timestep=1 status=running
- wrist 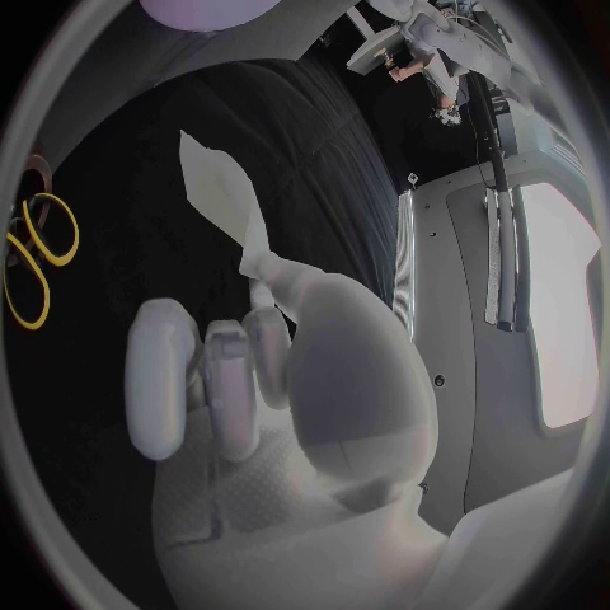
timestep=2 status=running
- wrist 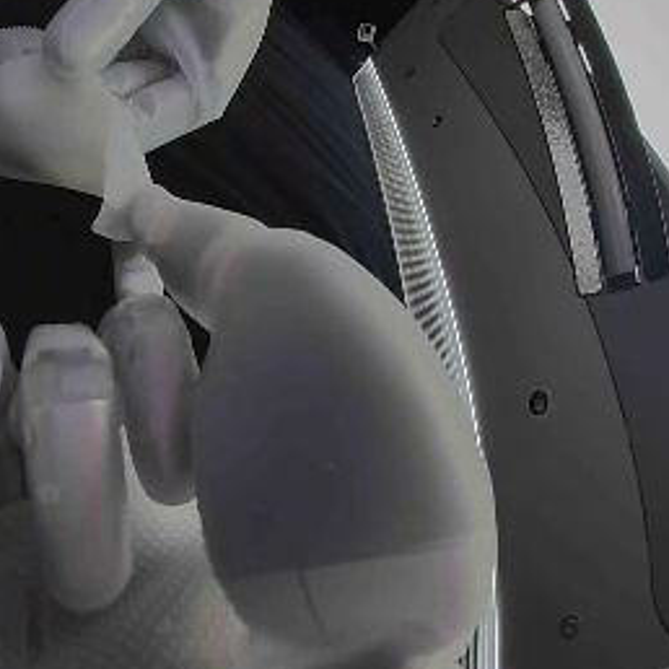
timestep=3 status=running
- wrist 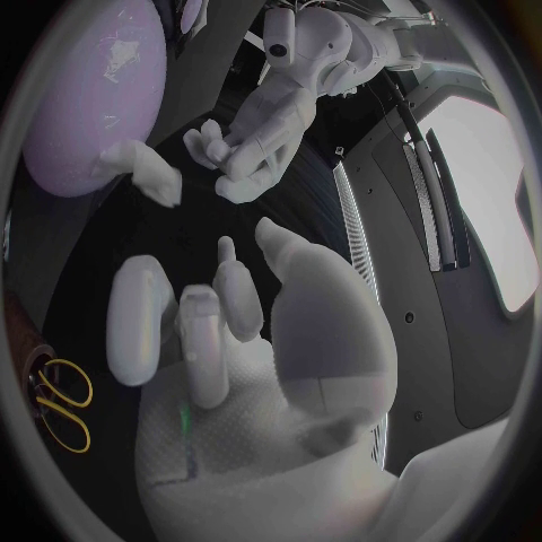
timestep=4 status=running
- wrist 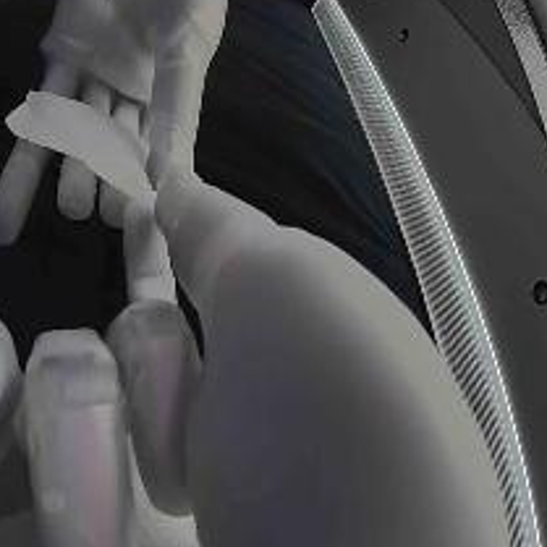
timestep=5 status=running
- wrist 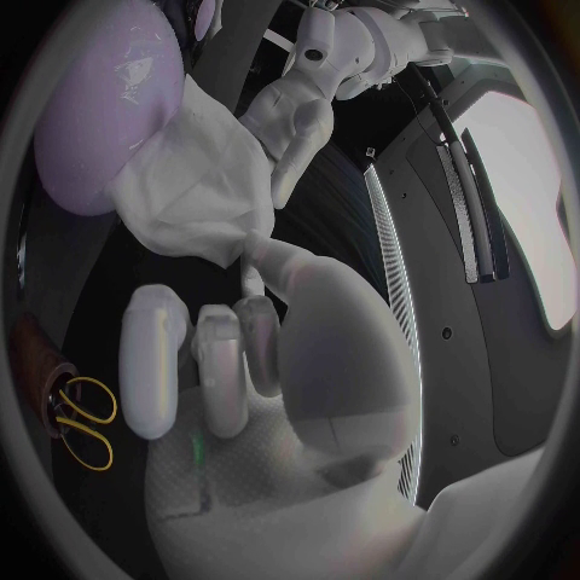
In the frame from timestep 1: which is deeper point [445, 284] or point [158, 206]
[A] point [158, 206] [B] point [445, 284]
[B] point [445, 284]

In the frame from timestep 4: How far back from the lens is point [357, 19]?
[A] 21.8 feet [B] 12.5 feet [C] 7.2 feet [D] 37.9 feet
[C] 7.2 feet

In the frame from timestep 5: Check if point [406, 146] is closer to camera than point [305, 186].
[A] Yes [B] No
[B] No

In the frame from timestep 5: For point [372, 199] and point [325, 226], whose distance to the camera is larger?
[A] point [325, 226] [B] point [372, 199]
[B] point [372, 199]

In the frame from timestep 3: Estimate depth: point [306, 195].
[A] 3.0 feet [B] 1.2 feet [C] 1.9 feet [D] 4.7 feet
[D] 4.7 feet

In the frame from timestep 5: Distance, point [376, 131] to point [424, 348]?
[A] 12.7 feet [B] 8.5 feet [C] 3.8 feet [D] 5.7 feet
[B] 8.5 feet

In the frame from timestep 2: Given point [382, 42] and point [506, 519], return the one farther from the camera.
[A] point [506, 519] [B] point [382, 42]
[B] point [382, 42]

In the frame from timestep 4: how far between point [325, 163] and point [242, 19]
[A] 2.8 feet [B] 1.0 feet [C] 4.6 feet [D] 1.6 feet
[A] 2.8 feet

